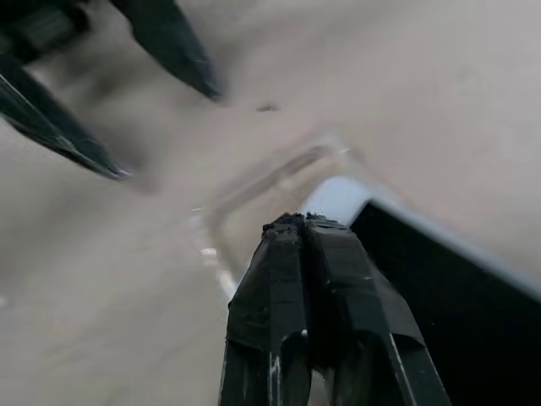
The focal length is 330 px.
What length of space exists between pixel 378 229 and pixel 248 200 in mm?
42

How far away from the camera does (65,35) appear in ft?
0.428

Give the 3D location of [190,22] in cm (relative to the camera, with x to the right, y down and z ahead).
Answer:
(-3.1, -7.3, 13.4)

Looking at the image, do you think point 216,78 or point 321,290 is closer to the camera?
point 321,290

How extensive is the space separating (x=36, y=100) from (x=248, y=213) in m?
0.073

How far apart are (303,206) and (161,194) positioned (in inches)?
1.93

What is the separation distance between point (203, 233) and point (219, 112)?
0.147 ft

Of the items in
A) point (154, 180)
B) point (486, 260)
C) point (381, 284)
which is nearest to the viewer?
point (381, 284)

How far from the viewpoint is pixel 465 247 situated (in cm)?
9.4

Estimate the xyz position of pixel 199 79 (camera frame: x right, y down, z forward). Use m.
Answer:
(-0.024, -0.045, 0.121)

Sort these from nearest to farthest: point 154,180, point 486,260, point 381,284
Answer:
point 381,284 < point 486,260 < point 154,180

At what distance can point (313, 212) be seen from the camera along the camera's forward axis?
0.107 meters

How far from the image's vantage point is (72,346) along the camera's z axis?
0.102m

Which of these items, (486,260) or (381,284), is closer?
(381,284)

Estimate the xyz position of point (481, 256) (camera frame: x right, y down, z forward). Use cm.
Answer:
(6.0, 1.5, 9.2)

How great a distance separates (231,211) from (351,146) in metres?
0.045

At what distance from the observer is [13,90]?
0.319ft

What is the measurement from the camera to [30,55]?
12.4cm

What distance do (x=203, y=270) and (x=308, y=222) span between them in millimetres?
37

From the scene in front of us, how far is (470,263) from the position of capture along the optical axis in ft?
0.301

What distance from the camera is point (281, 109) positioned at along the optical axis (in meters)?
0.118

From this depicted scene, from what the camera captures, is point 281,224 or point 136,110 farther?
point 136,110

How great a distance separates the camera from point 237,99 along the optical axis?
12.2cm
